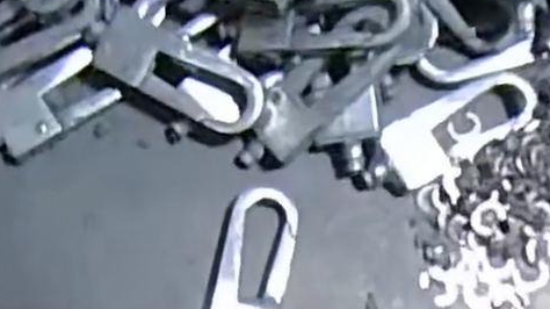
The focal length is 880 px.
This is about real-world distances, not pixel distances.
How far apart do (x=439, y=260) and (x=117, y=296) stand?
70 mm

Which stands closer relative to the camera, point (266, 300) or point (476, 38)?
point (266, 300)

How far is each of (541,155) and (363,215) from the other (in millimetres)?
41

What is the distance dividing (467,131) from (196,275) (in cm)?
7.1

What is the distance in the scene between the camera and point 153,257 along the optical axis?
19.0 cm

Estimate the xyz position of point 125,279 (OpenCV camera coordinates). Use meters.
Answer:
(-0.032, 0.027, 0.188)

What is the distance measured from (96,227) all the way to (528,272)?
0.095 metres

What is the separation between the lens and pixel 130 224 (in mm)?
193

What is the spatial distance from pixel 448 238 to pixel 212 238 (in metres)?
0.052

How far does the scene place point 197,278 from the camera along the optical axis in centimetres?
18.9

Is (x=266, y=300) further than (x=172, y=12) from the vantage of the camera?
No

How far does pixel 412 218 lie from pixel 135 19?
7.6 centimetres

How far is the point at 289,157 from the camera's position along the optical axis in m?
0.195

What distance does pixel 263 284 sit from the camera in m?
0.187

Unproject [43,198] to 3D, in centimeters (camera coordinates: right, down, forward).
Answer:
(-5.1, 1.0, 19.2)

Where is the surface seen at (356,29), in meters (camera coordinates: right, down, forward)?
(0.018, -0.027, 0.192)

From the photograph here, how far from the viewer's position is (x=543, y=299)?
0.630 feet

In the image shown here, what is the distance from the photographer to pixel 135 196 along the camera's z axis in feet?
0.641

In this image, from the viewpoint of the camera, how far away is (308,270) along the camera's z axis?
19.0cm

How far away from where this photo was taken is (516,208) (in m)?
0.194
